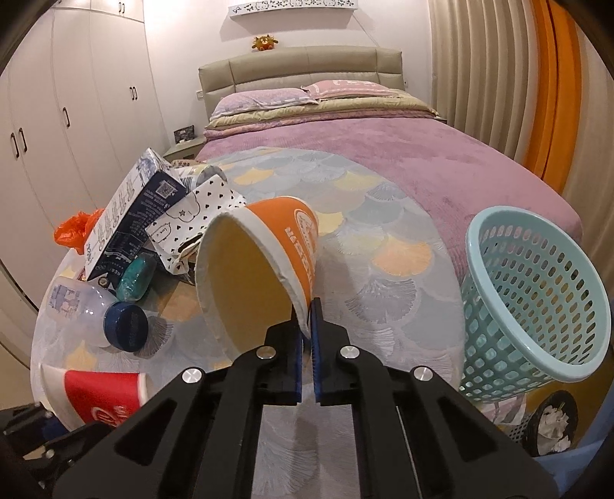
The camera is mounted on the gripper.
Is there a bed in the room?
Yes, there is a bed at the back of the room.

How far off is pixel x=298, y=143 from whoever took this picture?
102.6 cm

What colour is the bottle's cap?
Dark blue.

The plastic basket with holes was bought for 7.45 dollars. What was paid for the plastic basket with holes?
It was bought for 7.45 dollars.

At what distance from the camera does pixel x=446, y=110 appear?
184.4 cm

What's the straight distance from pixel x=428, y=127 over to the heart-patterned wrapper at x=195, y=227?
156.9 cm

Hey, which is nearer the camera, the heart-patterned wrapper at x=195, y=227 or pixel x=488, y=202?
the heart-patterned wrapper at x=195, y=227

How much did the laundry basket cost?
I can't tell the basket's price from the photo.

